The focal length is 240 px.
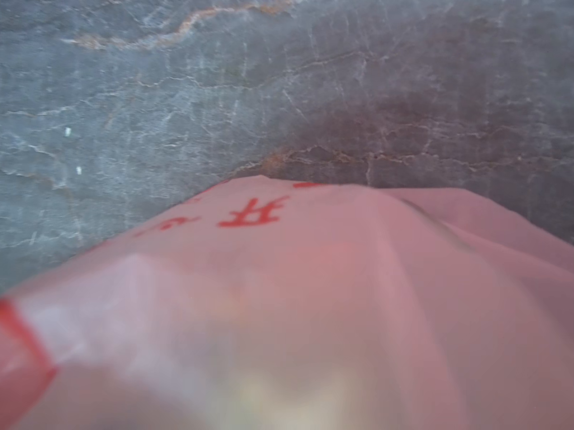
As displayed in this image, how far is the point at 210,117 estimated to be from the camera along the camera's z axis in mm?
166

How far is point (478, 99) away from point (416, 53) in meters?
0.05

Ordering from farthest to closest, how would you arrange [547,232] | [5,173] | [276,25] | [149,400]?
[5,173], [276,25], [547,232], [149,400]

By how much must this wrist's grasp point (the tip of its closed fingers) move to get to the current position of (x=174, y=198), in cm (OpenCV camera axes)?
(-7.8, -5.9, 7.2)

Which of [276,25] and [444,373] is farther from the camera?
[276,25]

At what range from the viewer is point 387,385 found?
8.1 cm

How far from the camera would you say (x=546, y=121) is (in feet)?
0.45

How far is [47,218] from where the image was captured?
180 mm

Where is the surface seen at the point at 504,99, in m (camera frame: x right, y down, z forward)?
(0.132, -0.066, 0.141)

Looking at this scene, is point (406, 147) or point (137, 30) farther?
point (137, 30)

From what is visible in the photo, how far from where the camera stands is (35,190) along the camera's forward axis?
183 mm

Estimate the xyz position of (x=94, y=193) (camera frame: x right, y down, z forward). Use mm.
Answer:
(-137, -15, 176)

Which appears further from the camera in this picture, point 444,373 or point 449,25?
point 449,25

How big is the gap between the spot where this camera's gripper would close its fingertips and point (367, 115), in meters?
0.13

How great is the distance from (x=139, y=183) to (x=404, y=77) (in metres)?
0.19

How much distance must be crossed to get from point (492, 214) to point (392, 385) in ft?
0.38

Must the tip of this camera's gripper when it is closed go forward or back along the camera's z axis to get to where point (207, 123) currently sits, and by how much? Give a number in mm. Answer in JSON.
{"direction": "forward", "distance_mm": 71}

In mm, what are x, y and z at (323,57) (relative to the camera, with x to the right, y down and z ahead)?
(25, -98, 157)

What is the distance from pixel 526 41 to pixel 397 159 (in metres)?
0.10

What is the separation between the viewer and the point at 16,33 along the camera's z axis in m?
0.19

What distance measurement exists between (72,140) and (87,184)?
3.3 cm

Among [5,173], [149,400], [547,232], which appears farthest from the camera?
[5,173]

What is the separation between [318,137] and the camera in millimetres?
156

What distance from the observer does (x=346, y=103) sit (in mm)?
154

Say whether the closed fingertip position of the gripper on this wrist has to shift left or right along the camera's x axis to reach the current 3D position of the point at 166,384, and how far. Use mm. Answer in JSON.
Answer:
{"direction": "left", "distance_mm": 36}

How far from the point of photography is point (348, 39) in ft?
0.51

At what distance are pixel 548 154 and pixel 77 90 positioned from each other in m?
0.32
